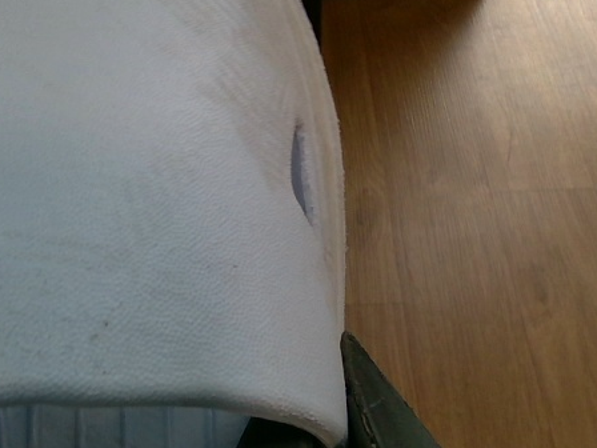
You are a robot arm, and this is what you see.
Judging by eye, the surface at <25, 268> is six centimetres from the camera.
As for the surface at <4, 174> and the surface at <424, 375>, the farther away is the surface at <424, 375>.
From the surface at <148, 300> to the surface at <17, 166> it is two centimetres.
Measured from the camera, the surface at <17, 166> is six centimetres away.
The surface at <148, 300> is at a depth of six centimetres.
